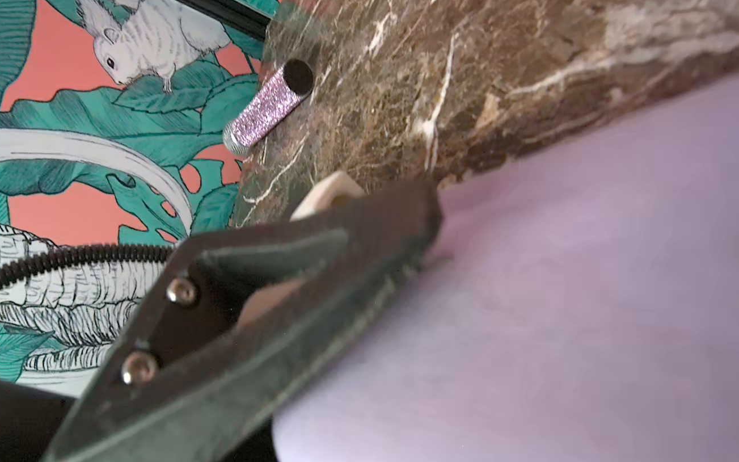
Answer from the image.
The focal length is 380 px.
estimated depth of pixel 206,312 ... 0.092 m.
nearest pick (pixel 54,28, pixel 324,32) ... Pixel 324,32.
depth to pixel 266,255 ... 0.081 m.
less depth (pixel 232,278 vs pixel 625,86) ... Pixel 232,278.
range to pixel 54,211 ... 0.503 m.
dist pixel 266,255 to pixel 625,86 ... 0.132 m.
